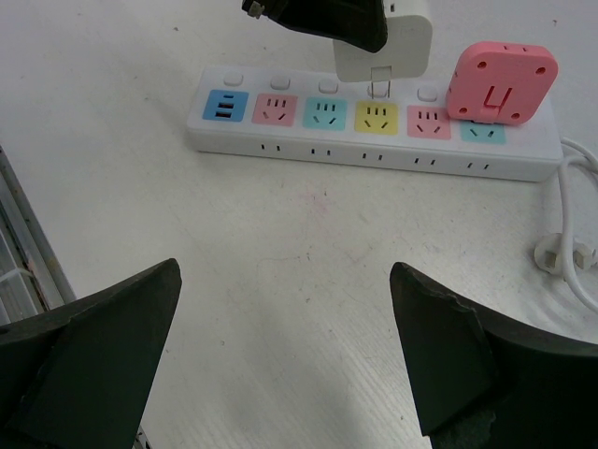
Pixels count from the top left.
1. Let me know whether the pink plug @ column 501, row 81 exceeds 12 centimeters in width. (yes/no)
No.
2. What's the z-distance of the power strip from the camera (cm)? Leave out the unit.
30.4
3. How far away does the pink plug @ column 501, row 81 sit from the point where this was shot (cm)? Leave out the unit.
25.9
